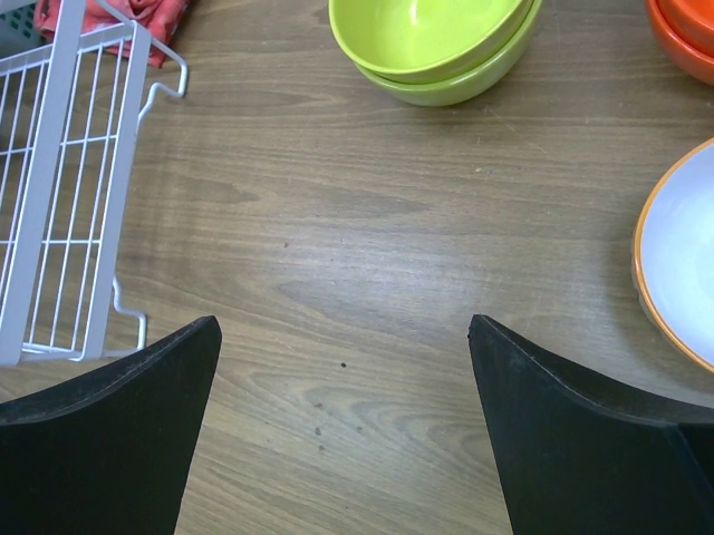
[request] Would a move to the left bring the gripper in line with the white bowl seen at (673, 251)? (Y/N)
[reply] N
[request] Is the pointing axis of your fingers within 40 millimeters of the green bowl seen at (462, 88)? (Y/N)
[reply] N
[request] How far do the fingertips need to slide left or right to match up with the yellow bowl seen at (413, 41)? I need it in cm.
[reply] right by 4.0 centimeters
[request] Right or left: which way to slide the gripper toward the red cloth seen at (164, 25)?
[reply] left
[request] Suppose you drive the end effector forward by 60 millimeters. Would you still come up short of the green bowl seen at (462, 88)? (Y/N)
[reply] Y
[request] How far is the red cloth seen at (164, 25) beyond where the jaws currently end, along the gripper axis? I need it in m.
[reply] roughly 0.316 meters
